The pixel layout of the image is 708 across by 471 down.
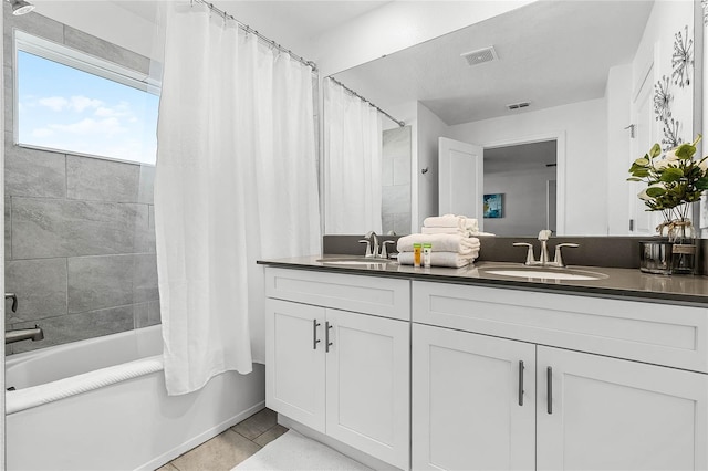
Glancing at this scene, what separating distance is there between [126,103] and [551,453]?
2.76 m

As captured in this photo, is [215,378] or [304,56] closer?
[215,378]

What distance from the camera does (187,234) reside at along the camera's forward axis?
1633 millimetres

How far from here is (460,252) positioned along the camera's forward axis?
143cm

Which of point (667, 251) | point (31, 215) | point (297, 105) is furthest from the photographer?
point (297, 105)

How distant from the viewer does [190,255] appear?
64.5 inches

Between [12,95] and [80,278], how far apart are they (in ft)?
3.16

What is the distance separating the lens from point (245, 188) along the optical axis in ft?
6.31

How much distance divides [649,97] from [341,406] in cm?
180

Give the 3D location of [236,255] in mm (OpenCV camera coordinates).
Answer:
(-623, 108, 1834)

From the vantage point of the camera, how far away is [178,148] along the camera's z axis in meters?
1.59

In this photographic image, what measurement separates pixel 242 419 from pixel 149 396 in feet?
1.92

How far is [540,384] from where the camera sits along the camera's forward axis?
41.4 inches

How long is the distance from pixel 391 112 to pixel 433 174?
495 millimetres

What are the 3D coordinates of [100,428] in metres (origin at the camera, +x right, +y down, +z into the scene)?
(-0.99, 0.76, 1.36)

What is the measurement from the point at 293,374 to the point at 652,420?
1321mm

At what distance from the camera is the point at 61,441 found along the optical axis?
1253 millimetres

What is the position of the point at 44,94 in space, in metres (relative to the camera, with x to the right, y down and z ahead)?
(-1.68, -0.76, 1.88)

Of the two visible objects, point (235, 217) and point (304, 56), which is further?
point (304, 56)

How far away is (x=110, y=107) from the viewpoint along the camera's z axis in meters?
2.12

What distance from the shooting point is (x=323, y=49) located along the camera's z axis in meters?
2.51

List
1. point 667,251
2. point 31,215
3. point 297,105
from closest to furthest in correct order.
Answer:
point 667,251 < point 31,215 < point 297,105

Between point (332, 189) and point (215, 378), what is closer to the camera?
point (215, 378)
